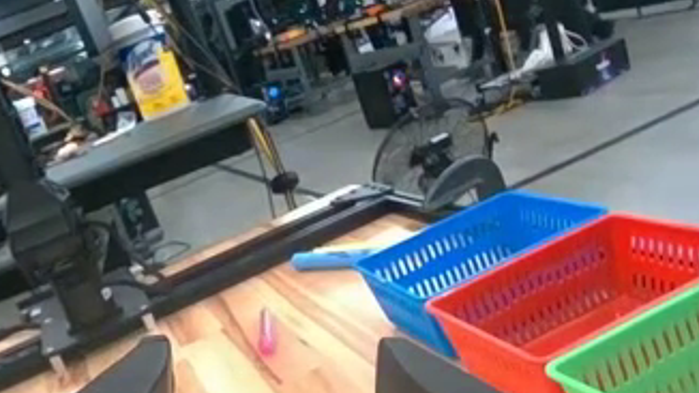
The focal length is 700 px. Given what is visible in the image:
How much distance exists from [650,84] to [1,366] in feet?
14.377

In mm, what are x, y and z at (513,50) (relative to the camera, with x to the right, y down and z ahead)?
(1102, -1010, 5258)

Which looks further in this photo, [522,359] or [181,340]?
[181,340]

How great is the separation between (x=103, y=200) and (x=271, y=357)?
1.838 ft

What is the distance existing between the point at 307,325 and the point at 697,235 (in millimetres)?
303

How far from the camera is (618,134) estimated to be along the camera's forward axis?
3791 millimetres

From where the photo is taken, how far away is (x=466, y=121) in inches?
125.88

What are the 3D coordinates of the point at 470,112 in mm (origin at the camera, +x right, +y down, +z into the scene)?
(510, -364, 3269)

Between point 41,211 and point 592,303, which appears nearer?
point 592,303

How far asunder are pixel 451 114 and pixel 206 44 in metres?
1.965

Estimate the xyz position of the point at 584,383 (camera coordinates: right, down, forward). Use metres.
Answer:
(0.103, 0.085, 0.333)

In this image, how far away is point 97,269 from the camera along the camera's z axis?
0.714m

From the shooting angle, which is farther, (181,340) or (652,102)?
(652,102)

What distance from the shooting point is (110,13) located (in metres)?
1.390

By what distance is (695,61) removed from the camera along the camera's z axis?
464.4 centimetres

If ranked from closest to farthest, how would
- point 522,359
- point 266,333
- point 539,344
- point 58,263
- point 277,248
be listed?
point 522,359 < point 539,344 < point 266,333 < point 58,263 < point 277,248

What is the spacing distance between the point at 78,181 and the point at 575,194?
8.408ft

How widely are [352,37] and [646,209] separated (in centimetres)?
332.6

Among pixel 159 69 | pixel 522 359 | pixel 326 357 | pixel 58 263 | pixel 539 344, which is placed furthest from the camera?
pixel 159 69

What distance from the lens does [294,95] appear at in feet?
19.786

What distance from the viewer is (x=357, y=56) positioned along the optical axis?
18.454ft

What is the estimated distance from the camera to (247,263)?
78.7 cm

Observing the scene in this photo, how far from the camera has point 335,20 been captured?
205.57 inches
